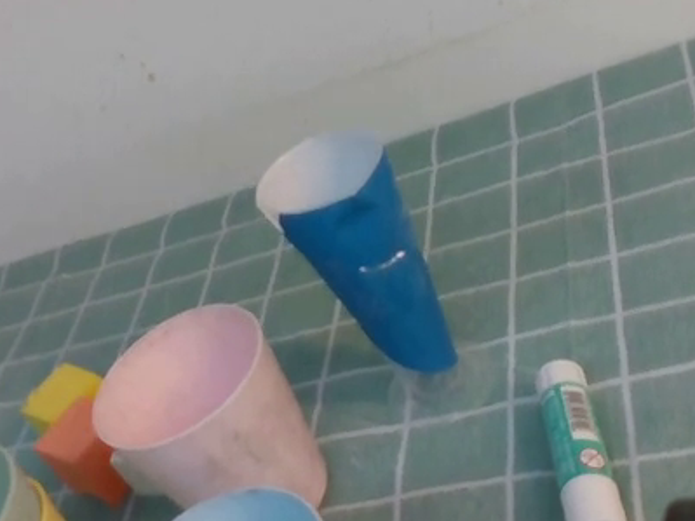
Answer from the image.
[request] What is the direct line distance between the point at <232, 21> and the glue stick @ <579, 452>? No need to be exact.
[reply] Going straight from the point at <232, 21> to the glue stick @ <579, 452> covers 37cm.
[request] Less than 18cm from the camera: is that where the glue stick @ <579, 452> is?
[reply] No.
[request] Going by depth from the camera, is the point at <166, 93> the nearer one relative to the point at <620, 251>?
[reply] No.
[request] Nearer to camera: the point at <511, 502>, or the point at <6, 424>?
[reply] Looking at the point at <511, 502> and the point at <6, 424>, the camera sits closer to the point at <511, 502>.
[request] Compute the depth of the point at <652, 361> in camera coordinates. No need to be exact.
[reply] The point at <652, 361> lies at roughly 44cm from the camera.
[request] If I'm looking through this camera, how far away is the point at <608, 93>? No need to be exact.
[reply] In this image, the depth of the point at <608, 93> is roughly 60cm.
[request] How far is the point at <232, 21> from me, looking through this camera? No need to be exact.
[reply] Seen from the camera, the point at <232, 21> lies at a depth of 65cm.
